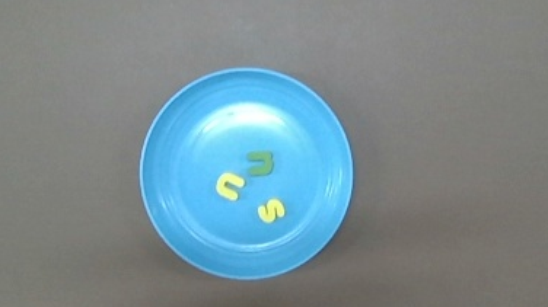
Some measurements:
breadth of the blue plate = 196 mm
